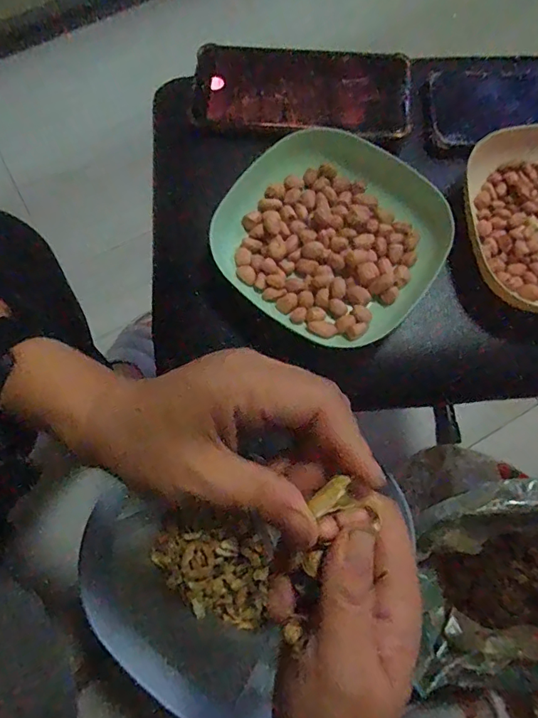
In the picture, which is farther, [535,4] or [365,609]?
[535,4]

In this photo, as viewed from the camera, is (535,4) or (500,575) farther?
(535,4)

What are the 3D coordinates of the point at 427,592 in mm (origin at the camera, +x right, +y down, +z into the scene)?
(166, 243, 489)

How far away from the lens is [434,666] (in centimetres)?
48.1

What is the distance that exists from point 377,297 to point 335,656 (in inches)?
8.20

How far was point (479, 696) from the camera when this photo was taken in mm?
605

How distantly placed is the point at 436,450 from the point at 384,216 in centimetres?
44.0

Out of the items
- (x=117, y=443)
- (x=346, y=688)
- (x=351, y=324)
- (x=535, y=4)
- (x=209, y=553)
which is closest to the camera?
(x=346, y=688)

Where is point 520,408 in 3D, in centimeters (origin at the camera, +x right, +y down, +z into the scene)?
(41.4, 8.1, 77.4)

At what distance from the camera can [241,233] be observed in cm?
32.5

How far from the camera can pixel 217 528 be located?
56.4cm

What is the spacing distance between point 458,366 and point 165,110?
30.1 centimetres

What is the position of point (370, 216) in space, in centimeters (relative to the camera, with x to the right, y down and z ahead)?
(7.0, -9.9, 32.5)

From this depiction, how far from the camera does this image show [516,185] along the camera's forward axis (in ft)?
1.09

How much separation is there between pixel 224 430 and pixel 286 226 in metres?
0.18

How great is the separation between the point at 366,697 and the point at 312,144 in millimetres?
312

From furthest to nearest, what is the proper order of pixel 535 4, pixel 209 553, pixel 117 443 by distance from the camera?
pixel 535 4 → pixel 209 553 → pixel 117 443

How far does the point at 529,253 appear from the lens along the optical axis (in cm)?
31.9

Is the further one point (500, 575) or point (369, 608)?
point (500, 575)

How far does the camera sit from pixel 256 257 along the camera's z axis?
0.32 m

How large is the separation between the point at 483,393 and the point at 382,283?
113 mm

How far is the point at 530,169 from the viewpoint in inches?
13.27

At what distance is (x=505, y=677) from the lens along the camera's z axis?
0.46m
